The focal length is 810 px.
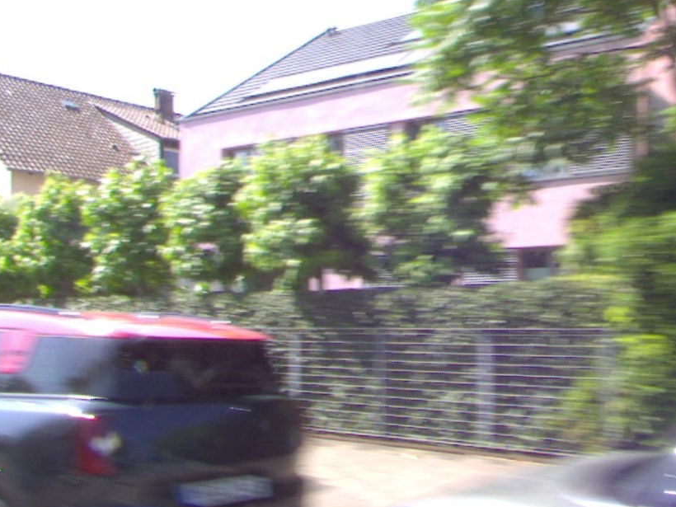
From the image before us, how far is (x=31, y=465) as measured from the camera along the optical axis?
425 cm

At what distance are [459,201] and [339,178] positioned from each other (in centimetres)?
200

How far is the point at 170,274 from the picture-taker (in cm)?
1380

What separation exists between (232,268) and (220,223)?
891 millimetres

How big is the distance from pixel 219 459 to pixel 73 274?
12.4 m

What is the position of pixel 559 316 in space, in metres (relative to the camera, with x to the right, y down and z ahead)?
(2.19, 0.60, 7.83)

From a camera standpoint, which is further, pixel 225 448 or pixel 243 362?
pixel 243 362

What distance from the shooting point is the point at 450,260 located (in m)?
9.24

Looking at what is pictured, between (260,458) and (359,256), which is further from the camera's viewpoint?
(359,256)

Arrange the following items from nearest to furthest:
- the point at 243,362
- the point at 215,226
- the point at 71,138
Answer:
1. the point at 243,362
2. the point at 215,226
3. the point at 71,138

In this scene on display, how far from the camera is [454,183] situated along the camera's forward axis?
8.97 metres

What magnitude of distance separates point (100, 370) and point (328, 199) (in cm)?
622

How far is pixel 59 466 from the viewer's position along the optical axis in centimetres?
424

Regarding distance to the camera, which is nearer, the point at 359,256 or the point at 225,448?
the point at 225,448

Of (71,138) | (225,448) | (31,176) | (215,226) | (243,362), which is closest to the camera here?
(225,448)

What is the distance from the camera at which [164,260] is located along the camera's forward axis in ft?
45.1

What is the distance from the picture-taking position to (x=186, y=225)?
480 inches

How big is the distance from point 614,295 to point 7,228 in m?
13.3

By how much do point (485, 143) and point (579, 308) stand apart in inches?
145

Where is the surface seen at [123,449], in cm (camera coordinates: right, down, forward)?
(-104, 95, 428)

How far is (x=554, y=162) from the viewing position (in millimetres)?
8757

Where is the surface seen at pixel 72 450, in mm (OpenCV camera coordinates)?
(-1269, 938, 4274)

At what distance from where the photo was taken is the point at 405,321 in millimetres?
9350
